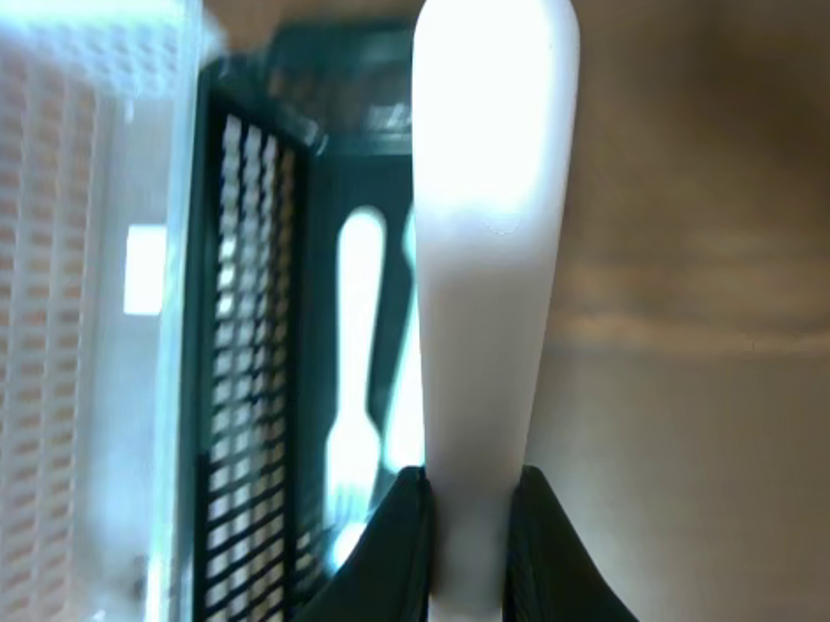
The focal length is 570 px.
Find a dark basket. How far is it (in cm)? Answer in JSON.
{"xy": [302, 140], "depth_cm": 29.6}
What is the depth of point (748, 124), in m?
0.281
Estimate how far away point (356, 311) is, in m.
0.304
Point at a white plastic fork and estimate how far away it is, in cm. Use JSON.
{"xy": [353, 437], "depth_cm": 30.3}
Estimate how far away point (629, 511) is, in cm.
28.6
